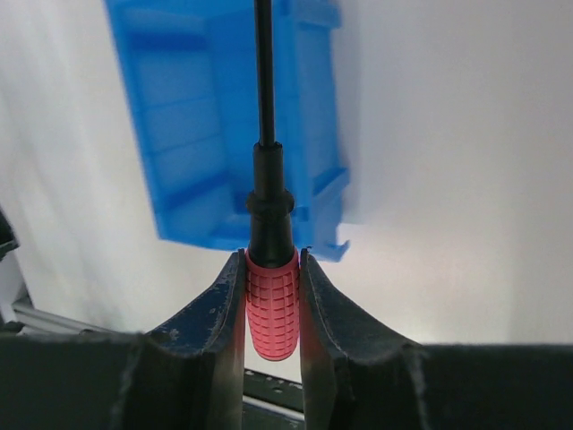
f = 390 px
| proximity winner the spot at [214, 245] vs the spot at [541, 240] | the spot at [541, 240] |
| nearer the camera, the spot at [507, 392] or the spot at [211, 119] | the spot at [507, 392] |
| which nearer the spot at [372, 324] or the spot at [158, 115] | the spot at [372, 324] |
